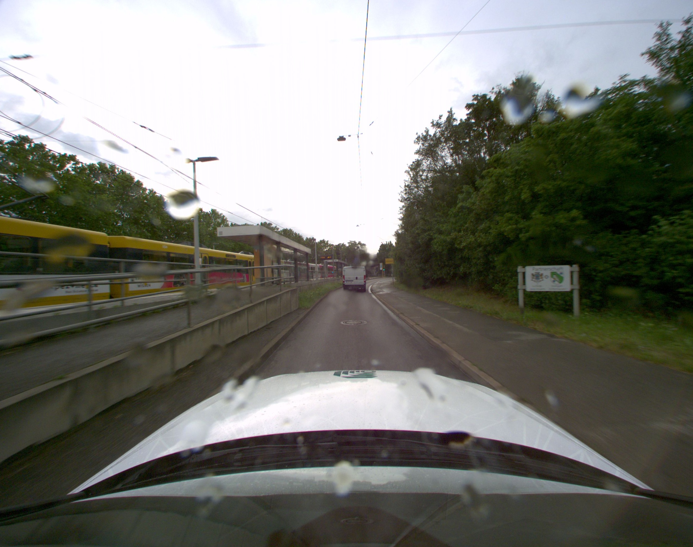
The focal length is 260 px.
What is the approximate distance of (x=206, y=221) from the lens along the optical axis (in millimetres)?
53562

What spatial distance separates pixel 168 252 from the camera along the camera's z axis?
13.9 meters

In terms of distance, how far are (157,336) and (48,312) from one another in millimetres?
2637

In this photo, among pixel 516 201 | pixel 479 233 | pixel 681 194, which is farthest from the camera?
pixel 479 233

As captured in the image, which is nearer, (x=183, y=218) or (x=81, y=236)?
(x=81, y=236)

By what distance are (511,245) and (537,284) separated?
266cm

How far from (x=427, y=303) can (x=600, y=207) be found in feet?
20.6

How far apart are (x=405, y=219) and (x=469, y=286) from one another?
23.3 feet

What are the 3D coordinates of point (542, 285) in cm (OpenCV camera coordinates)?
(497, 35, 674)

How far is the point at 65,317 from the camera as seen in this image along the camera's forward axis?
3968 millimetres

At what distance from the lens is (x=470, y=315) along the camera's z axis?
794 cm

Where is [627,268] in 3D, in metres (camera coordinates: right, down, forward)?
(6.77, -0.08, 6.35)

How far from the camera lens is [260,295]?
7.97 m

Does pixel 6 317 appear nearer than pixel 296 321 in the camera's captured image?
Yes

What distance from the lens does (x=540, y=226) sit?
7277mm

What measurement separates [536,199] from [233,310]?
9599 mm

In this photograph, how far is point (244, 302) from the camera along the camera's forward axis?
6.67 meters

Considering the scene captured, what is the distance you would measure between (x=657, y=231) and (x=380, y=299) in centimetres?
1073

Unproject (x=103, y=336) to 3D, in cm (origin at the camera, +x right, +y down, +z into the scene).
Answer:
(-364, 93, 381)

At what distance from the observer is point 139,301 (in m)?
6.08

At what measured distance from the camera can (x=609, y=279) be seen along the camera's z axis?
6706 millimetres

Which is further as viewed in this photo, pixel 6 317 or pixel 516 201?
pixel 516 201

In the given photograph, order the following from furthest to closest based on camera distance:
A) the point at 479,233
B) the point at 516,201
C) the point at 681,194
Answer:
the point at 479,233
the point at 516,201
the point at 681,194
